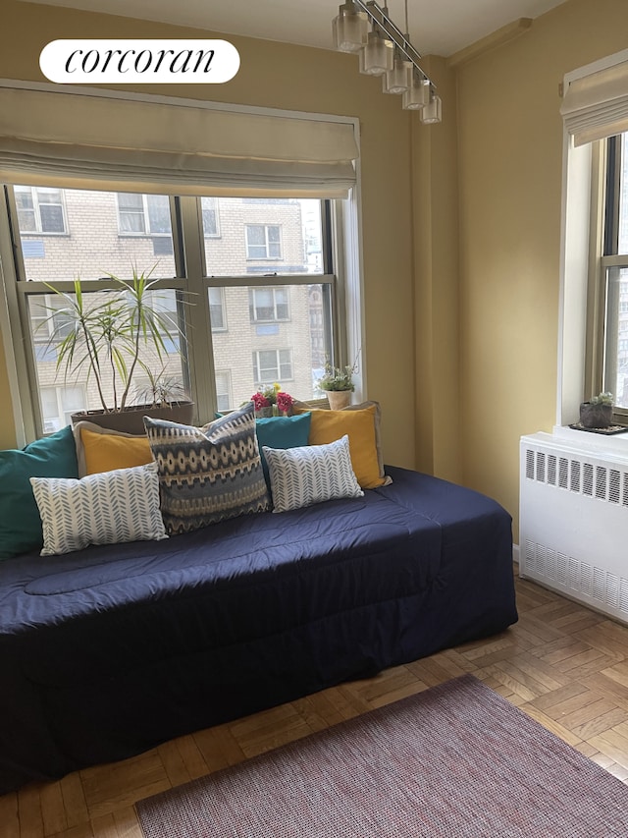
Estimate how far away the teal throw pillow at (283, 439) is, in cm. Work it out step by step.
Opposite edges: (268, 417), (268, 489)
True size ≈ 34.5 cm
Size in the image = 489 - 417 = 72 px
Focal length ≈ 630 px
Depth = focal length × true size / size in the image = 630 × 34.5 / 72 = 301.9 cm
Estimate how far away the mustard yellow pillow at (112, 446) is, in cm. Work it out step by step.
Opposite edges: (76, 449), (150, 449)
True size ≈ 31.3 cm
Size in the image = 150 - 76 = 74 px
Depth = focal length × true size / size in the image = 630 × 31.3 / 74 = 266.5 cm
